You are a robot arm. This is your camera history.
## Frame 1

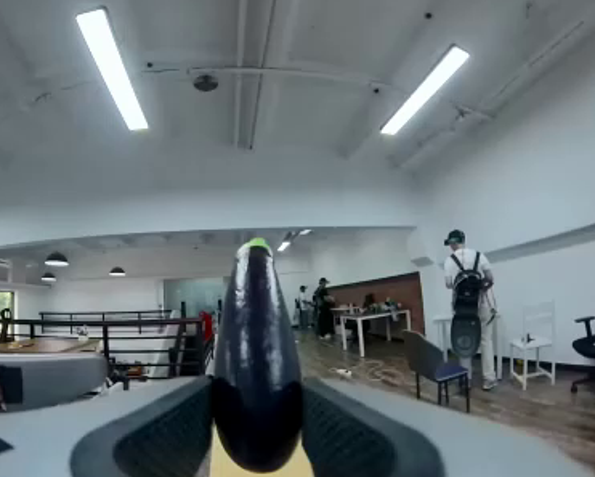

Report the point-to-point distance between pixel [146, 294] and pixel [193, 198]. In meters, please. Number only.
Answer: 4.18
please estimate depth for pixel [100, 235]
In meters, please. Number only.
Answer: 2.75
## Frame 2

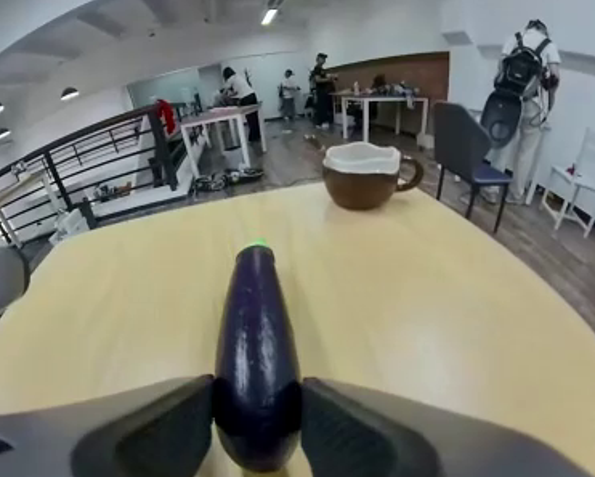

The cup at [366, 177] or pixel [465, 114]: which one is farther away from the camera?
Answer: pixel [465, 114]
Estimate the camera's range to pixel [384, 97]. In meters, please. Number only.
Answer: 3.42
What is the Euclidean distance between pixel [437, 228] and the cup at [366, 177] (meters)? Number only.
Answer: 0.11
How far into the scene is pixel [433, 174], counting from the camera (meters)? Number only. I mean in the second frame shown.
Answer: 2.69
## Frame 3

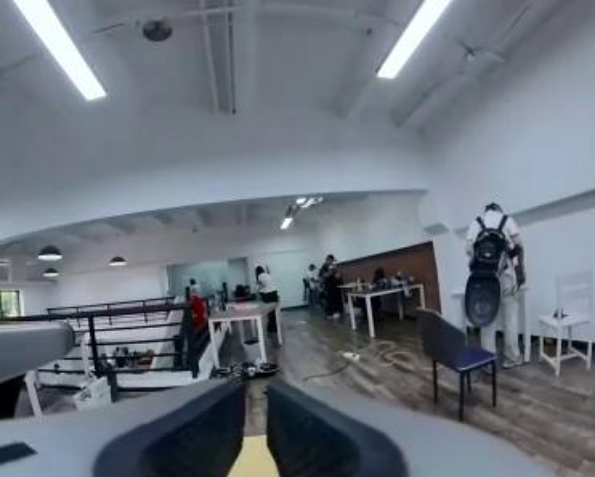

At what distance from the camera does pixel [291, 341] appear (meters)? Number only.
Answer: 4.26
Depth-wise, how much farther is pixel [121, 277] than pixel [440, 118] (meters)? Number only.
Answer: 1.28
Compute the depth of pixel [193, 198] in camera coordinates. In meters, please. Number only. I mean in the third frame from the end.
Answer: 3.24
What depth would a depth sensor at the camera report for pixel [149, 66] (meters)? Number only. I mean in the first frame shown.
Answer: 2.10
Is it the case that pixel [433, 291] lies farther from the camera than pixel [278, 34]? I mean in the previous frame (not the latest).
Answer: no
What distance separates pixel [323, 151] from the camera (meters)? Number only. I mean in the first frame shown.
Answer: 4.03
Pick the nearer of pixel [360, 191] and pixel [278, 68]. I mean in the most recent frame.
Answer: pixel [278, 68]
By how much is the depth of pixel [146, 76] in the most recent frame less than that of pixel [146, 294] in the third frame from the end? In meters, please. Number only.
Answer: 3.40
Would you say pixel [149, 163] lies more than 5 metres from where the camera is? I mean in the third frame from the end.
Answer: no
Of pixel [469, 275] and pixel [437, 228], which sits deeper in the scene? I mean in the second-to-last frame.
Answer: pixel [437, 228]
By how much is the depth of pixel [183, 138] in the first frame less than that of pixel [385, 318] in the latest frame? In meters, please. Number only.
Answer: 1.74
